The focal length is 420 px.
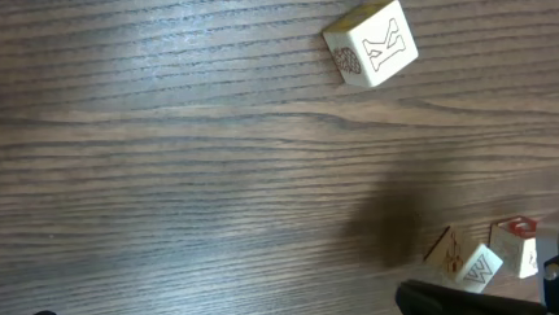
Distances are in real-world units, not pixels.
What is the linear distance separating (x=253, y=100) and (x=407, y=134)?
0.100 metres

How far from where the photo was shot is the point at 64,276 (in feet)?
0.669

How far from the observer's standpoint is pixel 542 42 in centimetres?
27.7

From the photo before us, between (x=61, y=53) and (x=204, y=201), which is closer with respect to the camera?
(x=61, y=53)

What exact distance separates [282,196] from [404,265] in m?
0.108

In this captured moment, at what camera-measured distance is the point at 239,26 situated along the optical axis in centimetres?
20.6

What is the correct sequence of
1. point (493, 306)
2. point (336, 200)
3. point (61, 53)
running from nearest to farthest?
point (61, 53) → point (493, 306) → point (336, 200)

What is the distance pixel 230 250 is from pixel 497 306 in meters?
0.143

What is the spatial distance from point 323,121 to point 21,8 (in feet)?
0.486

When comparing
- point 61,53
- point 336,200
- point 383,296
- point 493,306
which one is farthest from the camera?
point 383,296

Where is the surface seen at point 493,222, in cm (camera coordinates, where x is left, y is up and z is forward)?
(-15.6, -4.7, 30.3)

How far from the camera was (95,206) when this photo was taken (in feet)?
0.661

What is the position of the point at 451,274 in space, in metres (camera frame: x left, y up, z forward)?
(-0.119, -0.081, 0.286)

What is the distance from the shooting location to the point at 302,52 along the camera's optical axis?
220 millimetres

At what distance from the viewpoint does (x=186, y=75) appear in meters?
0.203

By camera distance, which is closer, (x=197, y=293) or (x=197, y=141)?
(x=197, y=141)

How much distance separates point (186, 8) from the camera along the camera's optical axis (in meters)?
0.196

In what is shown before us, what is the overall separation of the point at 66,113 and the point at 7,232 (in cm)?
6.2

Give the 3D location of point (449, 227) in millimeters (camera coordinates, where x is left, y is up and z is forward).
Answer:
(-117, -49, 288)

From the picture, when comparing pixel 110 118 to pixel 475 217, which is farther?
pixel 475 217

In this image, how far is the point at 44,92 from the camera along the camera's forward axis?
18.3 centimetres

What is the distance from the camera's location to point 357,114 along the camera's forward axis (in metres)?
0.241
